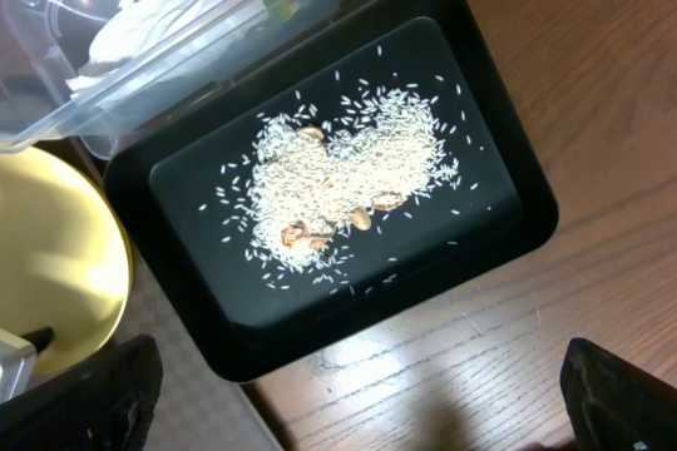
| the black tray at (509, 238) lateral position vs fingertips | 11.2 centimeters to the right |
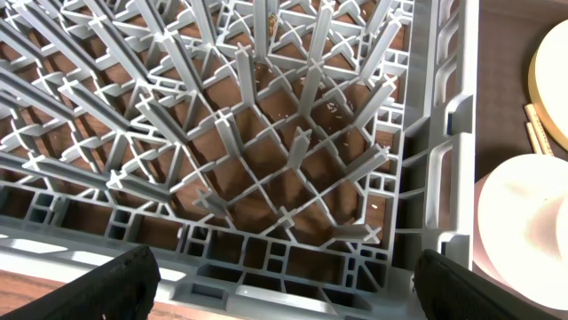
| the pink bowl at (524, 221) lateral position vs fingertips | 17.1 centimeters to the right |
